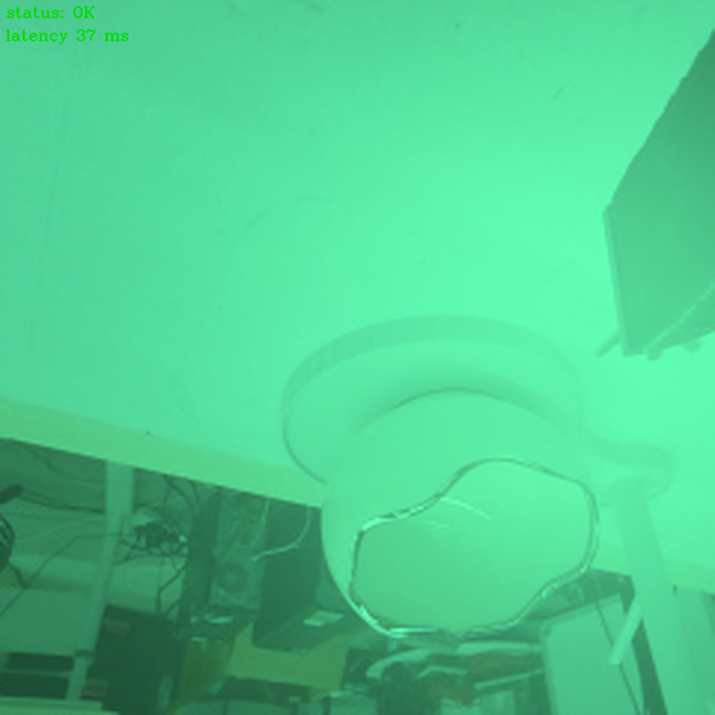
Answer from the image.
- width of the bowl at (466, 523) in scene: 13.1 cm
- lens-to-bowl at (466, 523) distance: 36.9 cm
